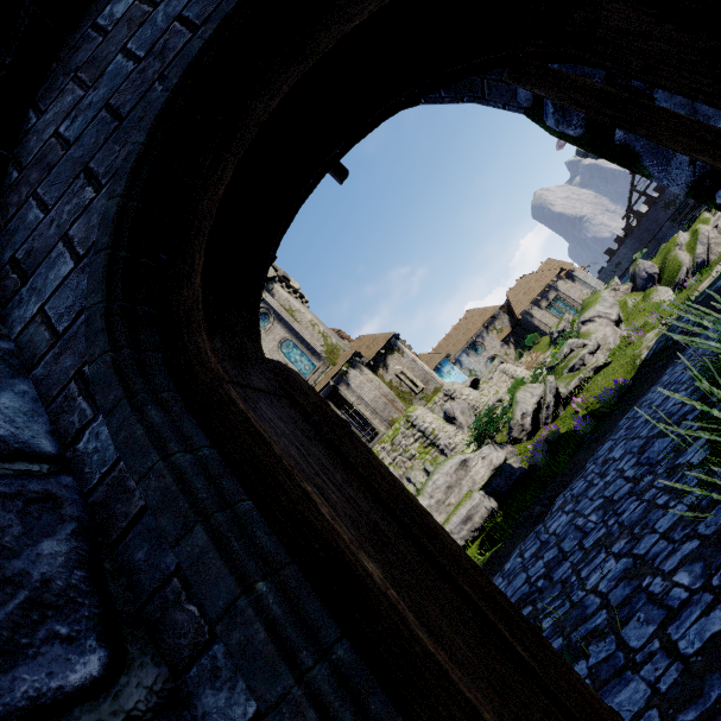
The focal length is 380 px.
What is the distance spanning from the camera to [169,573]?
0.98 meters

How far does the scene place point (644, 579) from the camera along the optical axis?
3001 millimetres

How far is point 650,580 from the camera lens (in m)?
2.92

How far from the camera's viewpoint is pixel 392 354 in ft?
98.3

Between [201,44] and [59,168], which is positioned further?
[59,168]

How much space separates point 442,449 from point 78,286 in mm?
22825

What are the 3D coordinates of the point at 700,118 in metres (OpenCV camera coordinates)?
(1.66, -1.18, 1.82)

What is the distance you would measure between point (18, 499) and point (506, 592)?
620 centimetres

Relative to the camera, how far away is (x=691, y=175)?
2084mm

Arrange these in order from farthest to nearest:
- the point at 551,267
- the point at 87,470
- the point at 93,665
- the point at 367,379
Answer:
the point at 551,267 → the point at 367,379 → the point at 87,470 → the point at 93,665

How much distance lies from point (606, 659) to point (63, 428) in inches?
139

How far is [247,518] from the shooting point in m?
0.89

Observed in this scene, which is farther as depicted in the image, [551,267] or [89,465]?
[551,267]

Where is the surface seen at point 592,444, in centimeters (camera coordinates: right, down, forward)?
(596, 218, 965)

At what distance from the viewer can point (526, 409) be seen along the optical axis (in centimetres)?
1535

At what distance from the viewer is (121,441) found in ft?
3.16

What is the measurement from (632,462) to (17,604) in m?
6.77

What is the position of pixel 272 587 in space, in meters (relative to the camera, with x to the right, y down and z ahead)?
(-0.18, 0.47, 0.79)

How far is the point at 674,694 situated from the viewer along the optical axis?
75.7 inches

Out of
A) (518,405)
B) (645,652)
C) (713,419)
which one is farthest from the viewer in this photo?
(518,405)

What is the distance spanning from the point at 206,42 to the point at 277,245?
2.60 ft

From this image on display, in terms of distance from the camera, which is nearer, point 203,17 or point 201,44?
point 201,44

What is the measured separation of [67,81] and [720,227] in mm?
31056
